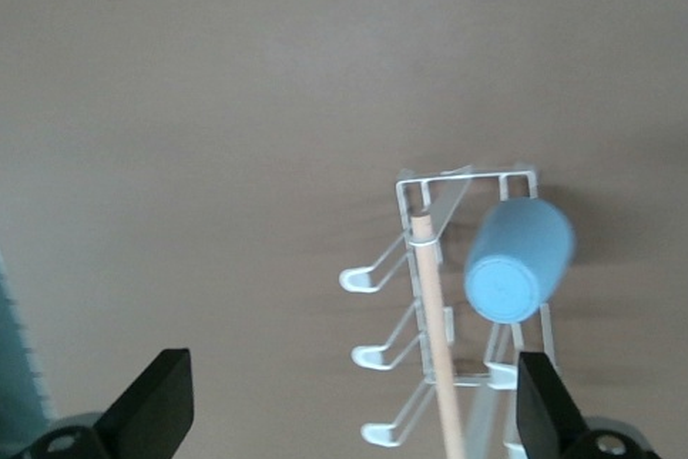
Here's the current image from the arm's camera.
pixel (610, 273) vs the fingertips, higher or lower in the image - Higher
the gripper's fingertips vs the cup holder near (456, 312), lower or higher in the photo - Lower
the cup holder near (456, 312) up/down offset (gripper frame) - Down by 117mm
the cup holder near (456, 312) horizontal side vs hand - Right
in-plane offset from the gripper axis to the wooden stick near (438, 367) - Right by 45mm, down by 97mm
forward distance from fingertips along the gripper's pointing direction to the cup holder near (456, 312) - 406mm
